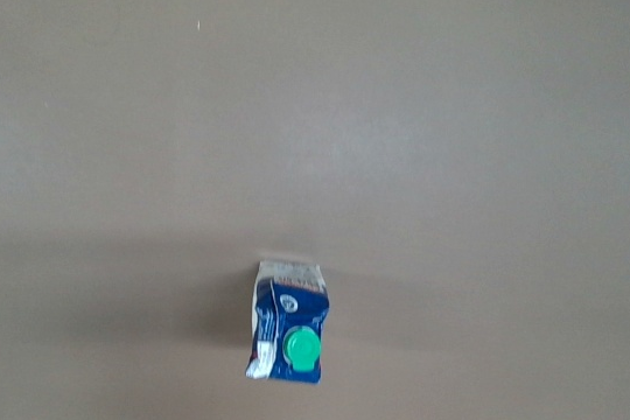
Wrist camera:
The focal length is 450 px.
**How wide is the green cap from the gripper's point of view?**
The green cap: about 3.0cm.

